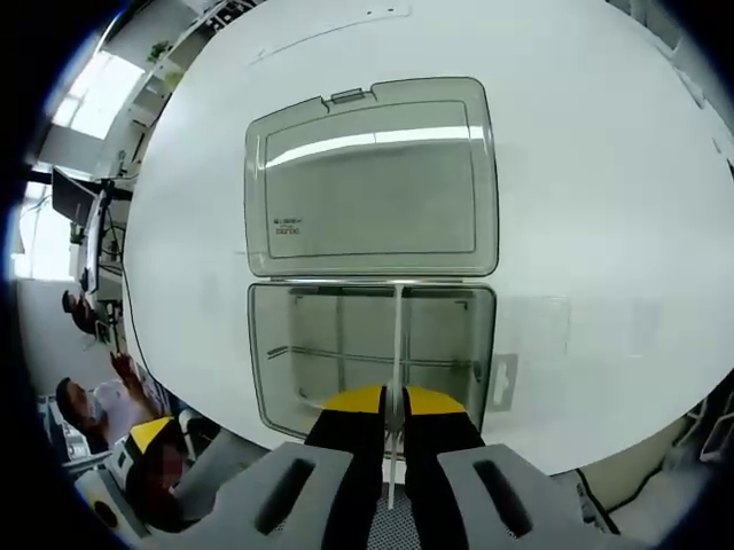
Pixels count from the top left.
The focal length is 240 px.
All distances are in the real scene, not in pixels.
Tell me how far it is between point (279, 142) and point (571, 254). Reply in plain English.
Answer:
About 9.2 inches.
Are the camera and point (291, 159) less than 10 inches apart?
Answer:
Yes
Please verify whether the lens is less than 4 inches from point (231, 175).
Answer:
No
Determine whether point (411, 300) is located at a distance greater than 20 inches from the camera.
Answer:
No
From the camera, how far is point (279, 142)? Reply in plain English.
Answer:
The camera is 5.4 inches from point (279, 142).
